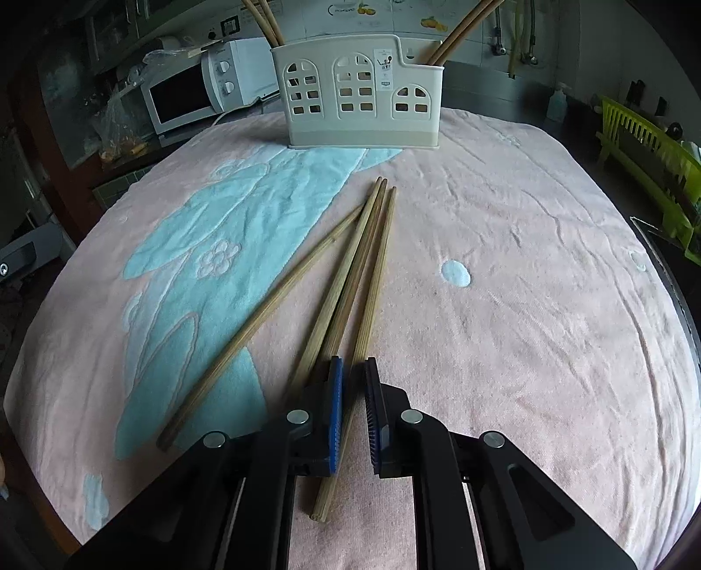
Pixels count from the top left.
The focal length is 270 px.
> How far from the camera would you say the surface at 311,223 is? (in inches)
Roughly 8.0 inches.
> What distance separates the surface at 458,359 from the camera? (in inches)
Roughly 5.0 inches.
> Tell me the distance between the camera and the surface at 469,107. (in inches)
Roughly 22.6 inches.
> How far is the surface at 242,410 from where the picture was taken? (in inches)
Roughly 4.8 inches.
> Between the surface at 188,189 and the surface at 223,366, what's closest to the camera?
The surface at 223,366.
> Need depth of the surface at 491,176 from the camera. (in inches)
Roughly 9.3 inches.
